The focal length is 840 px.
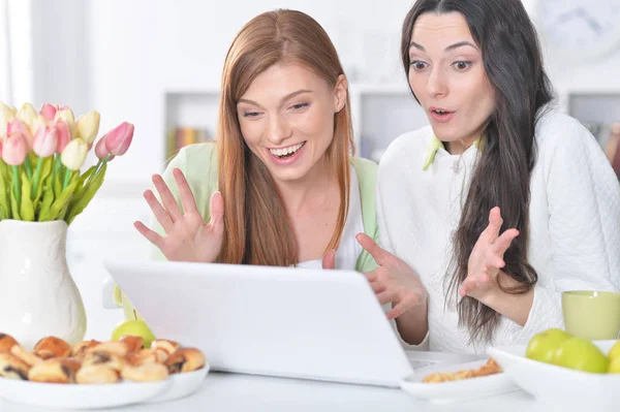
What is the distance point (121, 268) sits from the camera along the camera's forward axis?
1.24 m

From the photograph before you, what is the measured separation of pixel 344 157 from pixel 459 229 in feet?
1.33

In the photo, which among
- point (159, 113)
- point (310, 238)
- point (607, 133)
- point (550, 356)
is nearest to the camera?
point (550, 356)

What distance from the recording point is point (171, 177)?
6.98 ft

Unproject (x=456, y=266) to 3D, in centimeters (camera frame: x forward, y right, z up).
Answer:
(189, 33, -14)

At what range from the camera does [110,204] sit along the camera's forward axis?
4402mm

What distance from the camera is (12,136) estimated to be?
1.29 m

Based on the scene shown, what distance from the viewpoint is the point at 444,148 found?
6.57 ft

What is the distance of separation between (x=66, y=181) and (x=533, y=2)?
3055mm

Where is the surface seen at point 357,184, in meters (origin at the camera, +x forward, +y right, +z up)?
(2.19, 0.12, 0.06)

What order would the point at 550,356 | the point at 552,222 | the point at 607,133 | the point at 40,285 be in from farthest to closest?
the point at 607,133 > the point at 552,222 > the point at 40,285 > the point at 550,356

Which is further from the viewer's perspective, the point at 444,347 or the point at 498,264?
the point at 444,347

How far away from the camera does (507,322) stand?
1.85 metres

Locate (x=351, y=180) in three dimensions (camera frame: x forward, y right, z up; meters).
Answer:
(2.19, 0.11, 0.07)

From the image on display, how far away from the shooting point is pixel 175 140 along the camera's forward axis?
4520 mm

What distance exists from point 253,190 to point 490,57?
0.67 m

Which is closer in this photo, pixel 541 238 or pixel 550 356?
pixel 550 356

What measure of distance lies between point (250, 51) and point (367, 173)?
496 mm

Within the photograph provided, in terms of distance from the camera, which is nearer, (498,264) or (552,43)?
(498,264)

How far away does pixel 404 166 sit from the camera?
205cm

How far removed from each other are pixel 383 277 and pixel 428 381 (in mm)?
485

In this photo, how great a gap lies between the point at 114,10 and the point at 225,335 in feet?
12.3

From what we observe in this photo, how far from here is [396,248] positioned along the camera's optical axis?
2037mm
